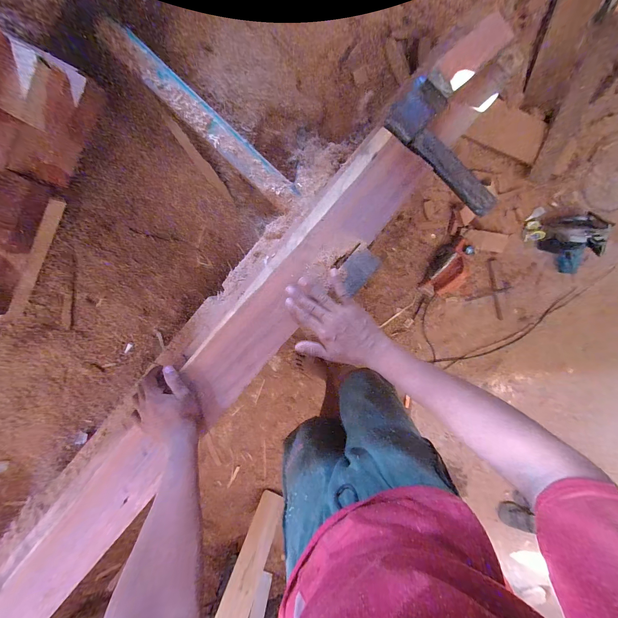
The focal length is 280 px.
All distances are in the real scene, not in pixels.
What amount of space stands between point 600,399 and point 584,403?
11.0 centimetres

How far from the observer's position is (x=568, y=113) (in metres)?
1.03

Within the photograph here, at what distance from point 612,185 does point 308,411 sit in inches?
62.86

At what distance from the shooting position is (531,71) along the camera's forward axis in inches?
40.33

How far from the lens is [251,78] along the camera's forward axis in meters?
0.68

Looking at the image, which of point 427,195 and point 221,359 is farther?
point 427,195

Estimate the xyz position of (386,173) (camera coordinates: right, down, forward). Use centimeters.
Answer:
(12.8, -22.5, 45.8)

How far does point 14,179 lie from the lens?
15.10 inches

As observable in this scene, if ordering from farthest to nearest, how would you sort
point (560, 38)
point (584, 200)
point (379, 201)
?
point (584, 200) > point (560, 38) > point (379, 201)

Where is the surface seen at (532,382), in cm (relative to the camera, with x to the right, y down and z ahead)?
(102.6, 33.6, 126.7)

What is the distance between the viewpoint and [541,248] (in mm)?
1169

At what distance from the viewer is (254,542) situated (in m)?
1.12

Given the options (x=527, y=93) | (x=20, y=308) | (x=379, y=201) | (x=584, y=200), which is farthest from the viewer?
(x=584, y=200)

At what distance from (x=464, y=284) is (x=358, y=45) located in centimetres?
93.3

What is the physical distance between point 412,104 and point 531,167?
1.03m

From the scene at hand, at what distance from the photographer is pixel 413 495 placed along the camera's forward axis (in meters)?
0.43

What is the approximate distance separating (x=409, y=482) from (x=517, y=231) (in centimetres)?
123.0

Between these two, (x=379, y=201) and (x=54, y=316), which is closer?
(x=379, y=201)

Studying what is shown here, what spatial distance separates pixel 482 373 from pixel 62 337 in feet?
5.18

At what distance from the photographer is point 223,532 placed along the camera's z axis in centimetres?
124.0

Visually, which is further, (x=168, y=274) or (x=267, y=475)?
(x=267, y=475)

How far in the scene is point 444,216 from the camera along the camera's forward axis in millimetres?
1163

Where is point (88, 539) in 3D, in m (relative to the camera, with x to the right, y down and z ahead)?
(-0.408, 0.427, 0.510)
